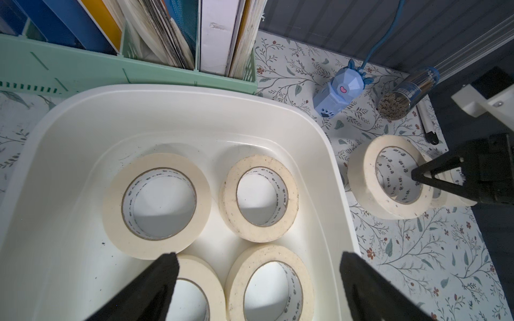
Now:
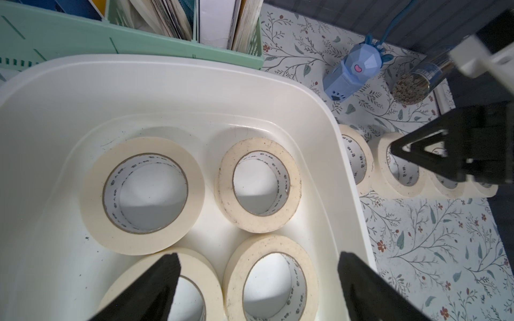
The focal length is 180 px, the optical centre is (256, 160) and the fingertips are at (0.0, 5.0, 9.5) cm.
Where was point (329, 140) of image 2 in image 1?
[323, 159]
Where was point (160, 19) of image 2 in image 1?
[166, 51]
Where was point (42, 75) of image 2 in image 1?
[73, 106]
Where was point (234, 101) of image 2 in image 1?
[235, 122]
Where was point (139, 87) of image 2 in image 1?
[149, 110]
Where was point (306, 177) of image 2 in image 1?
[303, 191]
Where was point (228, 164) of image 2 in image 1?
[232, 178]
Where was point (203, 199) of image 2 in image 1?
[209, 210]
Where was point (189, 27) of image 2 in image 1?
[191, 56]
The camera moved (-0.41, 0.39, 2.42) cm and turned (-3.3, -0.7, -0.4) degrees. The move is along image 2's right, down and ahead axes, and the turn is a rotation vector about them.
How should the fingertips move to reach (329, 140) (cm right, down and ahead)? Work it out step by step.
Same point in image 1: (323, 159)
Lens distortion: small
Without the rotation = (323, 159) rotated by (3.3, 0.7, 0.4) degrees = (326, 149)
Parallax in y = 149 - 140 = 9 px, too small to triangulate
Estimated depth ≈ 24.0 cm
Right of the camera ≈ 9.7 cm
Down from the camera ≈ -2.4 cm
Offset = (right, down, depth) - fingertips = (9.7, -2.4, 24.0) - (0.0, 5.0, 9.5) = (9.7, -7.4, 14.5) cm
If I closed now, would that point be between the fingertips? no
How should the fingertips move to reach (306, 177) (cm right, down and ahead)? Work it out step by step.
Same point in image 1: (303, 191)
Lens distortion: small
Without the rotation = (303, 191) rotated by (3.3, 0.7, 0.4) degrees = (305, 181)
Parallax in y = 181 - 177 = 4 px, too small to triangulate
Estimated depth ≈ 28.9 cm
Right of the camera = (x - centre x) × depth / focal length = (306 - 256) × 28.9 / 180 = 8.0 cm
Down from the camera = (y - centre y) × depth / focal length = (177 - 160) × 28.9 / 180 = 2.7 cm
Offset = (right, down, depth) - fingertips = (8.0, 2.7, 28.9) - (0.0, 5.0, 9.5) = (8.0, -2.3, 19.4) cm
If I closed now, would that point be between the fingertips? no
